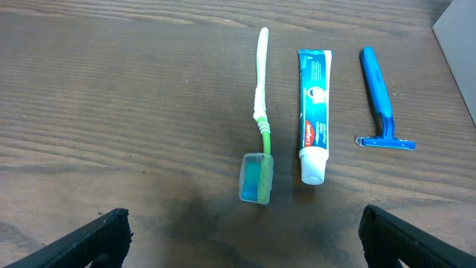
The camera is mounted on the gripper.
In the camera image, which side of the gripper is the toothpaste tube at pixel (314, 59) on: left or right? right
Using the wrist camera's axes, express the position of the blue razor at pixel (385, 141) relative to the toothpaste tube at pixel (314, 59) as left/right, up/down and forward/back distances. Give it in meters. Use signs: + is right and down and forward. [0.045, 0.078, -0.040]
